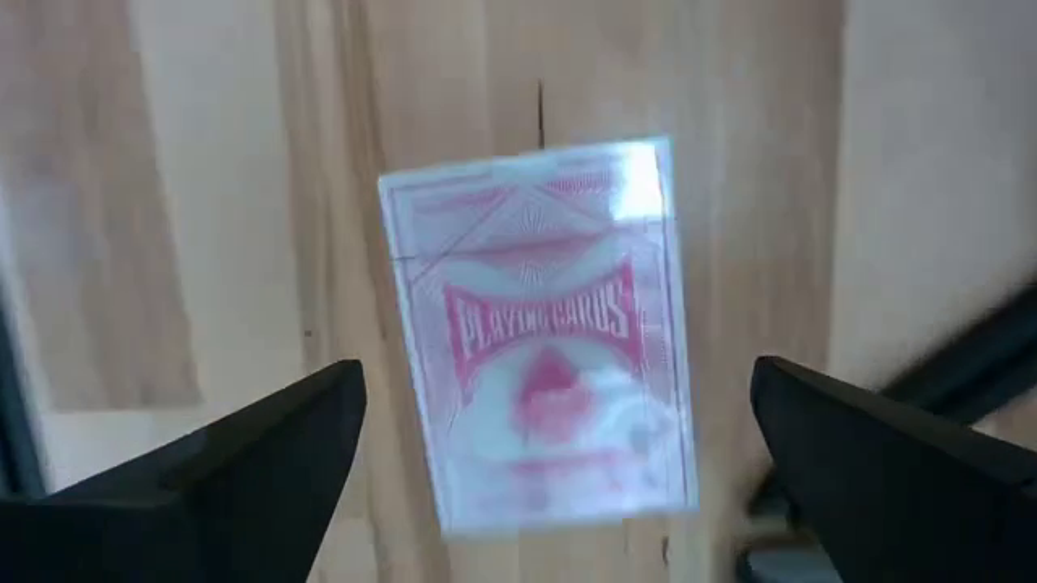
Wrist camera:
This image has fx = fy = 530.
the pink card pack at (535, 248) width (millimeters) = 66
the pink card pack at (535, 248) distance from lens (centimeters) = 12.2
